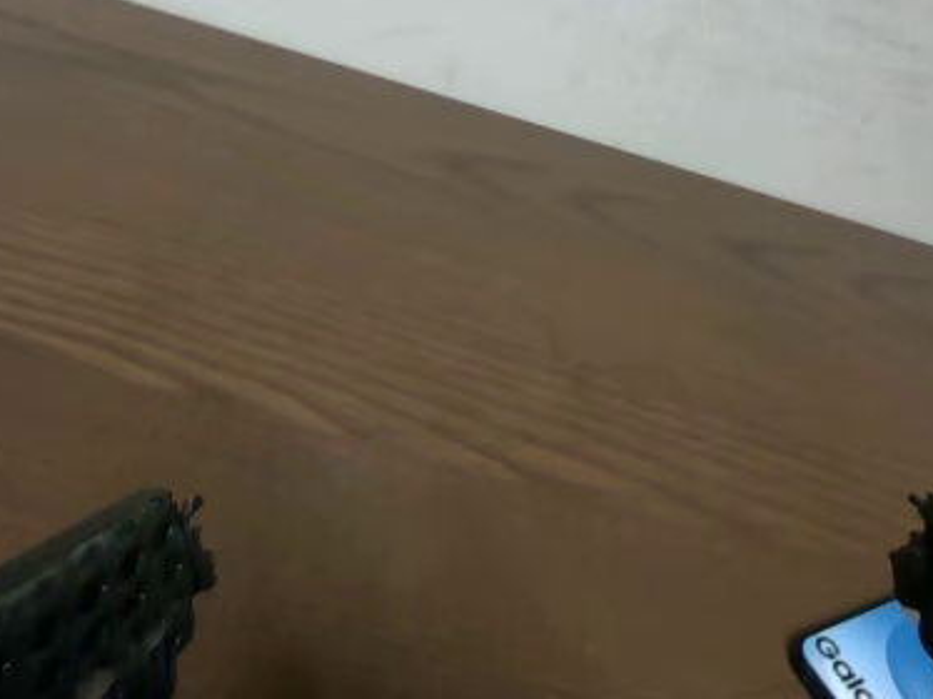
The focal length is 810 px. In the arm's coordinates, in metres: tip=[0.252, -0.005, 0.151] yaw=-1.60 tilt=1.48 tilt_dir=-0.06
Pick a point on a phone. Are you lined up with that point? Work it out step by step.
Phone: pixel (859, 660)
Going straight down, the gripper lands: below the image
Error right in the image ≈ 0.167 m
Error up in the image ≈ 0.105 m
Image right, in the arm's axes = (cos(yaw), sin(yaw)) = (cos(-1.60), sin(-1.60)) = (-0.029, -1.000)
Image up, in the arm's axes = (-sin(yaw), cos(yaw)) = (1.000, -0.029)
Move = error right × image right + error up × image up = 0.167 × (-0.029, -1.000) + 0.105 × (1.000, -0.029) = (0.100, -0.170) m
New position = tip + move = (0.252, -0.005) + (0.100, -0.170) = (0.352, -0.175) m
Distance to move = √(0.100² + (-0.170)²) = 0.197 m
Lined up (within 0.02 m)? 0.197 ≥ 0.02, so no
